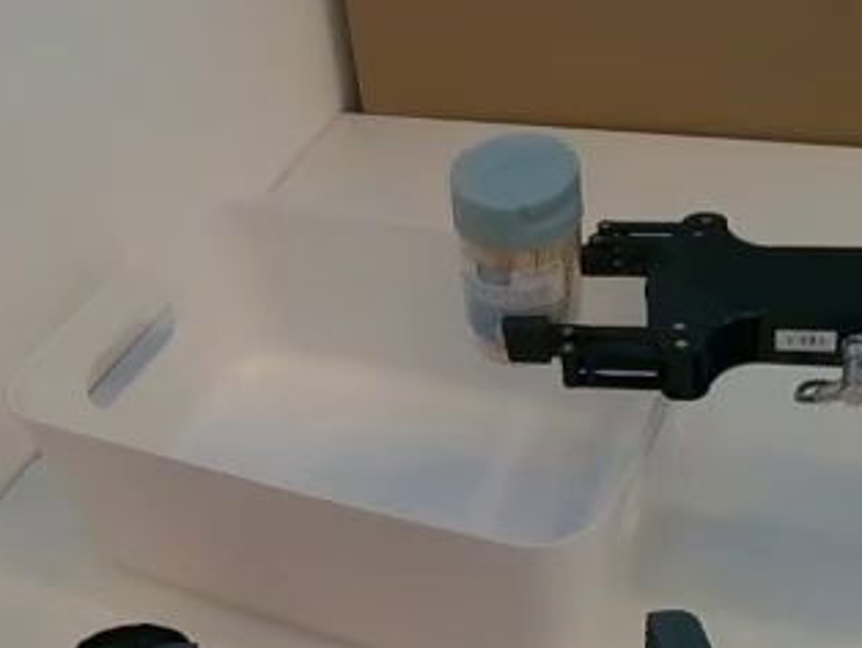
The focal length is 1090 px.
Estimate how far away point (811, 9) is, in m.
0.77
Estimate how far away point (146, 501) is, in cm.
50.5
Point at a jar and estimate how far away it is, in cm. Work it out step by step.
Pixel: (514, 185)
Endpoints: (510, 137), (530, 314)
Apparent size = √((530 − 510)² + (314 − 137)²) = 178 px
Actual size ≈ 7.0 cm
Depth = focal length × actual size ÷ apparent size = 1090 × 7.0 ÷ 178 = 42.9 cm
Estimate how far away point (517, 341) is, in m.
0.42
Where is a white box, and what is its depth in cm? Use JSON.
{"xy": [275, 418], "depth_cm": 64.7}
